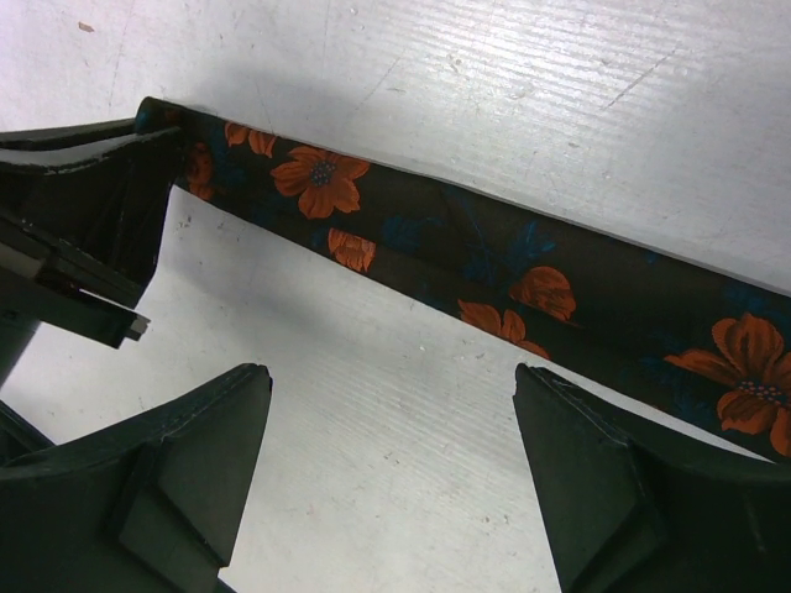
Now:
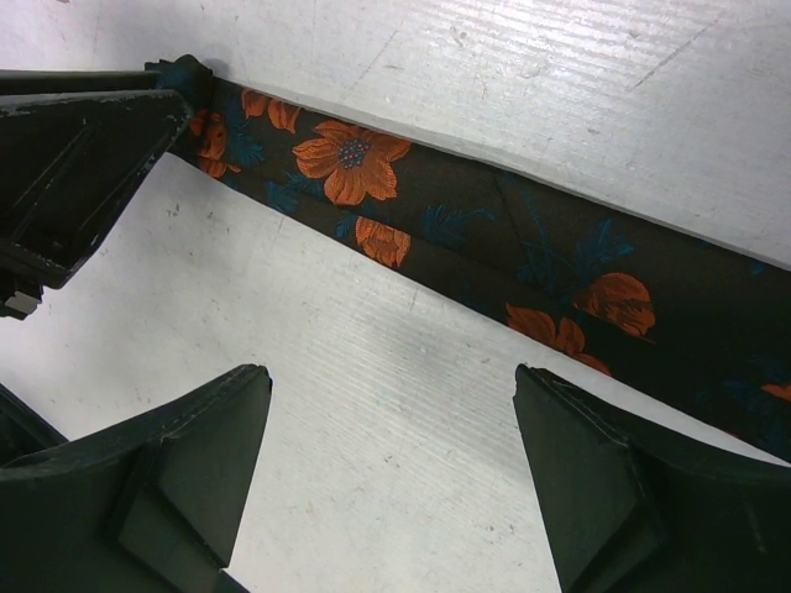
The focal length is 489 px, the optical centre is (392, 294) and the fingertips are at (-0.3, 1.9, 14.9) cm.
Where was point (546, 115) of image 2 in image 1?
[532, 131]
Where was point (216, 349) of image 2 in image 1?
[222, 355]
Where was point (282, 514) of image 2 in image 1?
[283, 517]
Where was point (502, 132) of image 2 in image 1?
[493, 147]
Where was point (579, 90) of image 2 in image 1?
[560, 109]
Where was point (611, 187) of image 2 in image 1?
[590, 193]
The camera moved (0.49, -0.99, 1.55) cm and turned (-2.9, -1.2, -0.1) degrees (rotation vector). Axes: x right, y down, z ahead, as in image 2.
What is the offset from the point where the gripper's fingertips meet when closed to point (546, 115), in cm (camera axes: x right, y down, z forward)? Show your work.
Match in image 1: (532, 131)
Lens distortion: small
Corrected for the turn = (532, 131) rotated by (2.9, 1.2, 0.1) degrees = (546, 102)
Disparity in y = 102 - 115 = -13 px
Pixels from centre = 102 - 294 = -192 px
Depth = (focal length · move down - pixels from centre · move ahead) / disparity = (489 · (-0.99) - (-192) · 1.55) / (-13) = (-484.11 - (-297.6)) / (-13) = -186.51 / (-13) = 14.3 cm
Right of the camera = (x - centre x) · depth / focal length = (546 - 392) · 14.3 / 489 = 4.5 cm
Down from the camera = (y - centre y) · depth / focal length = (115 - 294) · 14.3 / 489 = -5.2 cm
From the fingertips = (right, down, depth) - fingertips = (4.5, -5.2, 14.3) - (-0.3, 1.9, 14.9) = (4.8, -7.1, -0.6) cm
Is that point where the fingertips would close? no
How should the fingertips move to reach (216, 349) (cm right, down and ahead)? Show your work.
Match in image 1: (222, 355)
Lens distortion: small
Corrected for the turn = (222, 355) rotated by (2.9, 1.2, 0.1) degrees = (234, 329)
Disparity in y = 329 - 349 = -20 px
Pixels from centre = 329 - 294 = 35 px
Depth = (focal length · move down - pixels from centre · move ahead) / disparity = (489 · (-0.99) - 35 · 1.55) / (-20) = (-484.11 - 54.25) / (-20) = -538.36 / (-20) = 26.9 cm
Right of the camera = (x - centre x) · depth / focal length = (216 - 392) · 26.9 / 489 = -9.7 cm
Down from the camera = (y - centre y) · depth / focal length = (349 - 294) · 26.9 / 489 = 3.0 cm
From the fingertips = (right, down, depth) - fingertips = (-9.7, 3.0, 26.9) - (-0.3, 1.9, 14.9) = (-9.4, 1.1, 12.0) cm
Is that point where the fingertips would close? no
